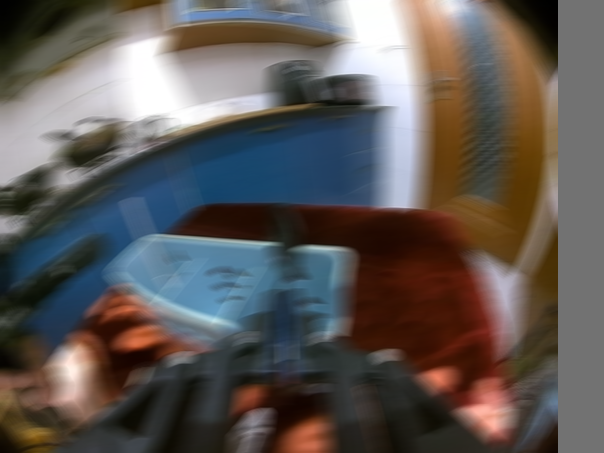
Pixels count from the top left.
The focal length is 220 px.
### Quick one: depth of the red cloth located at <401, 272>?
23.6 cm.

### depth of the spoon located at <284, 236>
13.2 cm.

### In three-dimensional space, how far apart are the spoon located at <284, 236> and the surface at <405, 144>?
138.2 cm.

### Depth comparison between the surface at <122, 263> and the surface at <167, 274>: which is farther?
The surface at <167, 274>.

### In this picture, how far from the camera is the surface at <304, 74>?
85.4 cm.

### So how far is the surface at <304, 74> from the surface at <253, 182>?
69.2 cm.

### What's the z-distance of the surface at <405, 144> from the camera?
108.0 cm.

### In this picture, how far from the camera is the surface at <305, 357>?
7.3 cm.

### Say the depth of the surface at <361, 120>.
99.8 cm.

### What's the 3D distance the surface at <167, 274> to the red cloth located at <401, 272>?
27.6 cm.

